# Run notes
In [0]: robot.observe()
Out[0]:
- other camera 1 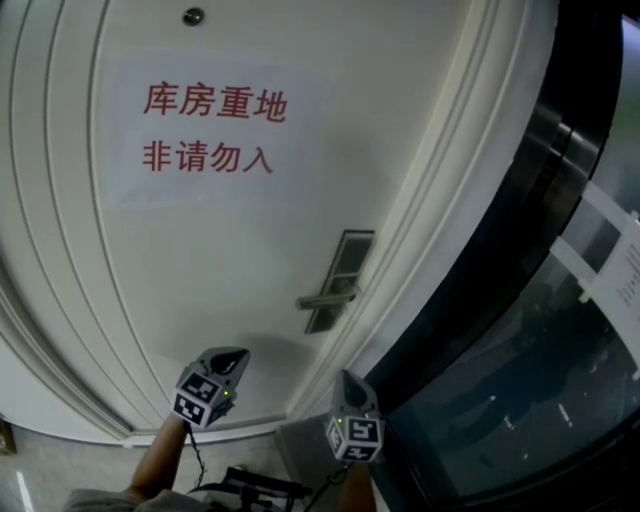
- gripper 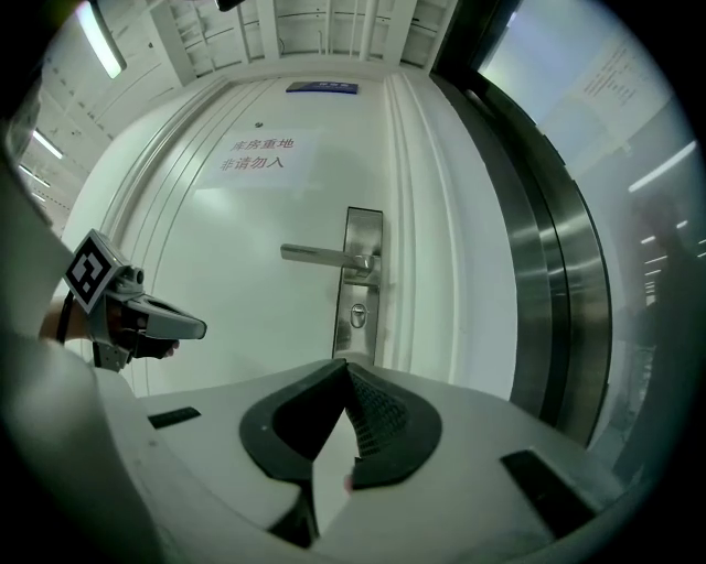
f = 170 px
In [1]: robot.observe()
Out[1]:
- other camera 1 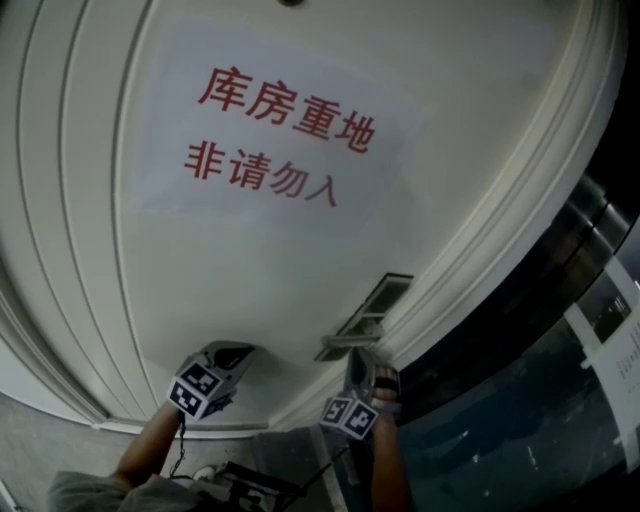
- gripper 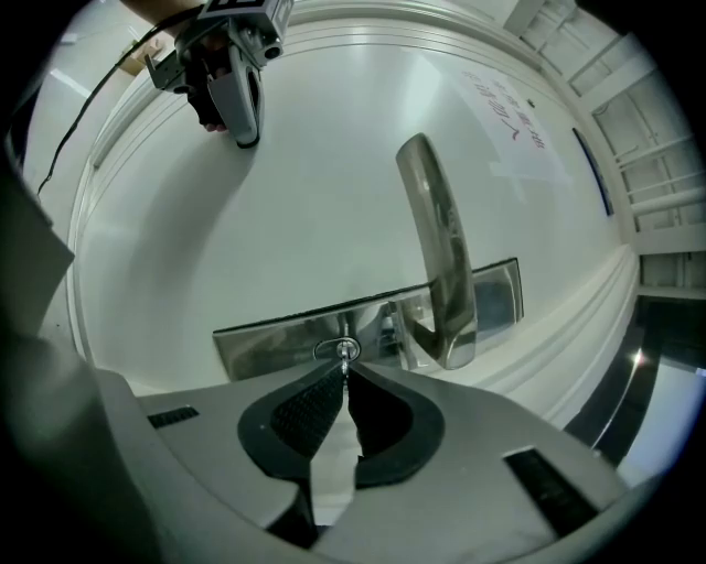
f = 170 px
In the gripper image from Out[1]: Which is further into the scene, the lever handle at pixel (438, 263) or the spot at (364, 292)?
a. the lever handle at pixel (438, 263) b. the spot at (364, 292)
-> b.
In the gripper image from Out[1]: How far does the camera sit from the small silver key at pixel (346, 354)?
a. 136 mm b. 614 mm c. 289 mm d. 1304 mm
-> a.
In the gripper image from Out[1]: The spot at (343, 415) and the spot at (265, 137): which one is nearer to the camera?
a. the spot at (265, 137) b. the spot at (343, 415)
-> b.
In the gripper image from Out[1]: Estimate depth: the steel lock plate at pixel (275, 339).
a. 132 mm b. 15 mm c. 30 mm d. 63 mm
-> a.
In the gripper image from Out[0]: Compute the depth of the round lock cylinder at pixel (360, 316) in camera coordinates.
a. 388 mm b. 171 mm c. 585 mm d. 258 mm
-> d.
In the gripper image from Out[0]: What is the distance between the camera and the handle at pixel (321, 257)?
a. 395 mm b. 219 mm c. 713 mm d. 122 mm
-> b.
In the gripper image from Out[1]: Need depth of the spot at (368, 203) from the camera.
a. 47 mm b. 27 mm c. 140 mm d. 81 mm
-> c.
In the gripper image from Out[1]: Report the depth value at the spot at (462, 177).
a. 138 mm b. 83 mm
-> a.
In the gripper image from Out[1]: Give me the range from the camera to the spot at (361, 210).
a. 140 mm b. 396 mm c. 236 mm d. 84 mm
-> a.
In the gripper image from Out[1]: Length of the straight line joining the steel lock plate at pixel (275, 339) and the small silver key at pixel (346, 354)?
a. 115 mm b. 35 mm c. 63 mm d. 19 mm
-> c.
